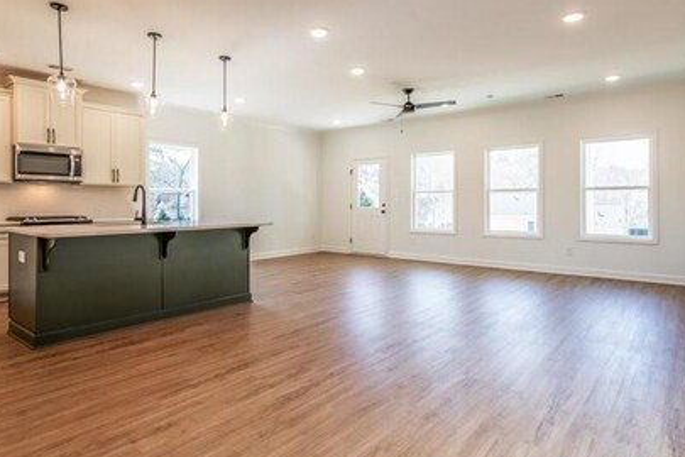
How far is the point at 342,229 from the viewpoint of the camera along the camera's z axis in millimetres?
10118

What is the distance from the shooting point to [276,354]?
3.56m

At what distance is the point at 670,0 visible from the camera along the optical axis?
3764 millimetres

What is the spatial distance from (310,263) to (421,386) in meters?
5.67

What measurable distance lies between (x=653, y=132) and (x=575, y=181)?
3.81ft

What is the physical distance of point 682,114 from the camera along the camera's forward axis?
631 cm

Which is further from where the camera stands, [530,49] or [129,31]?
[530,49]

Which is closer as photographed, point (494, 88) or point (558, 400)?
point (558, 400)

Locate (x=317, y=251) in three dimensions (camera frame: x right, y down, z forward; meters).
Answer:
(-0.60, 0.47, 10.32)

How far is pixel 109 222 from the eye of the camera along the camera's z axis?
617 cm

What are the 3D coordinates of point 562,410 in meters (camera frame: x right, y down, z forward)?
(1.21, 1.00, 2.76)

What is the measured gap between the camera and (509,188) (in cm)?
788

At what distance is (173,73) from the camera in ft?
18.0

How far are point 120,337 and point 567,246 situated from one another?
6363 mm

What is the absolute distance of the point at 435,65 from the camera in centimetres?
537

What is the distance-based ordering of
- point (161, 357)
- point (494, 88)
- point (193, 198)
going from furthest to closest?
point (193, 198) > point (494, 88) > point (161, 357)

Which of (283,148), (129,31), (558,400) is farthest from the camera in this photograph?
(283,148)

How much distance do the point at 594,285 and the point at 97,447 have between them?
6207 mm

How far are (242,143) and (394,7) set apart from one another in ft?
17.9

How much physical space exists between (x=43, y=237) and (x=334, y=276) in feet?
14.0

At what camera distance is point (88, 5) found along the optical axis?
353cm

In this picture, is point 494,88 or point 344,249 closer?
point 494,88

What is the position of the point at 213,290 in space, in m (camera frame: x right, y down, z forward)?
(-1.41, 0.65, 4.98)
